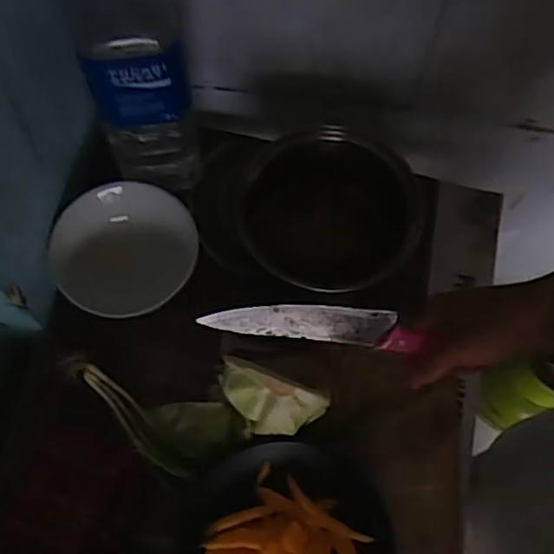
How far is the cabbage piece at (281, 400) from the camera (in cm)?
64.2
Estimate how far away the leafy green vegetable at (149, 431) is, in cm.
67.3
